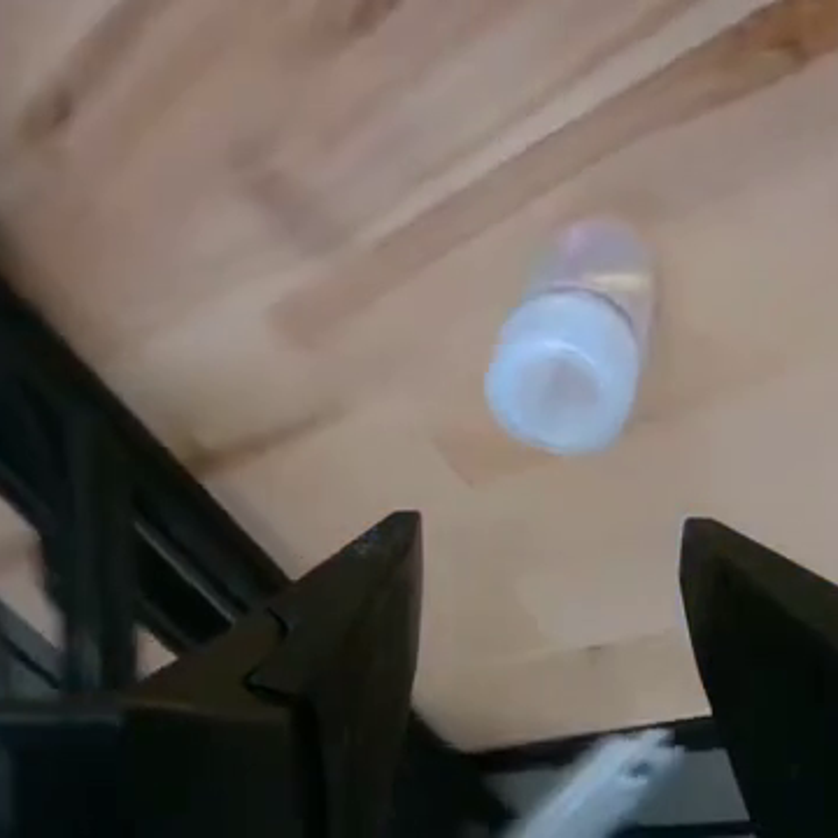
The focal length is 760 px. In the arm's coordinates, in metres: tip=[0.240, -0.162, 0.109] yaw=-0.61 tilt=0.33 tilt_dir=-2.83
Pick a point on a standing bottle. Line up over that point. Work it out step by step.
Standing bottle: at (564, 361)
Where the gripper would land: (601, 360)
Error right in the picture ~ -0.008 m
Error up in the picture ~ -0.001 m
Picture right, in the arm's axes = (cos(yaw), sin(yaw)) = (cos(-0.61), sin(-0.61)) = (0.820, -0.573)
Picture up, in the arm's axes = (-sin(yaw), cos(yaw)) = (0.573, 0.820)
Move = error right * picture right + error up * picture up = -0.008 * (0.820, -0.573) + (-0.001) * (0.573, 0.820) = (-0.007, 0.004) m
New position = tip + move = (0.240, -0.162) + (-0.007, 0.004) = (0.233, -0.158) m
Distance to move = sqrt((-0.007)**2 + 0.004**2) = 0.008 m
Lined up before moving (within 0.02 m)? 0.008 < 0.02, so yes
